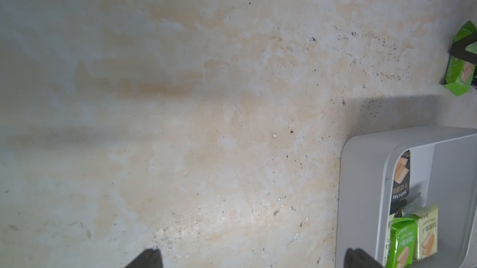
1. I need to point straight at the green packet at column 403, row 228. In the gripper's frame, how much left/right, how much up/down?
right by 19.9 cm, then down by 11.9 cm
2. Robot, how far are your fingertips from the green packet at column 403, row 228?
25.6 cm
